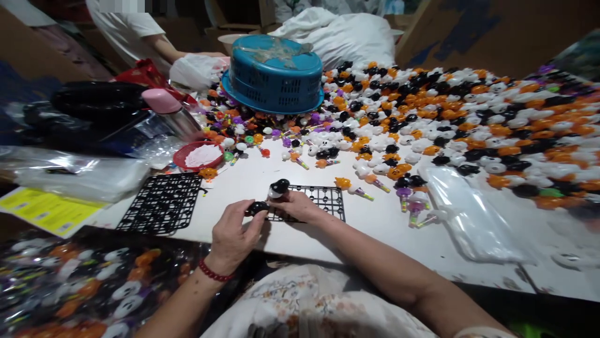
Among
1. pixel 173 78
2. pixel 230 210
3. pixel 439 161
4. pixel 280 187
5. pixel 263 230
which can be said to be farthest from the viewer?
pixel 173 78

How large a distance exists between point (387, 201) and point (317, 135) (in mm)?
352

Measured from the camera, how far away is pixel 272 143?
54.7 cm

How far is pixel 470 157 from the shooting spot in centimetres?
49.6

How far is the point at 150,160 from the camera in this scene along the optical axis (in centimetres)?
44.0

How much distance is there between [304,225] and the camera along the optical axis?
13.98 inches

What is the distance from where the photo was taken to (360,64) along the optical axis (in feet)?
2.103

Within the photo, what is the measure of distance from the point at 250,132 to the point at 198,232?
40.9 centimetres

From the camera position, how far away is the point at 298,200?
12.52 inches

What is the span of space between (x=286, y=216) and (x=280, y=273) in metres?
0.149

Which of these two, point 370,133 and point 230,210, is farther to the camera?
point 370,133

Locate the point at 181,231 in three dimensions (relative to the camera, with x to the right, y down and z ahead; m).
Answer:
(-0.269, 0.194, 0.349)

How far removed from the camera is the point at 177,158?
45.3cm

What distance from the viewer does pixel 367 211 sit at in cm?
38.5

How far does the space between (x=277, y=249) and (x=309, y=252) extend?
7.1 cm

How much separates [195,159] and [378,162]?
581mm

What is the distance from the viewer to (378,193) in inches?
16.56

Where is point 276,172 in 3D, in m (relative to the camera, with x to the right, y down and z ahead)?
(-0.060, 0.012, 0.459)

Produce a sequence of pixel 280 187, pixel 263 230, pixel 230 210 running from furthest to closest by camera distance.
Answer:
1. pixel 263 230
2. pixel 280 187
3. pixel 230 210

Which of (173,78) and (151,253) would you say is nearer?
(151,253)

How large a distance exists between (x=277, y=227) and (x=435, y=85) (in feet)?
2.990

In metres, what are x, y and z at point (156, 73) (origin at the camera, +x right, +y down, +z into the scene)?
(-0.436, -0.400, 0.464)

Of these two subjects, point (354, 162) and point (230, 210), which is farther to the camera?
point (354, 162)
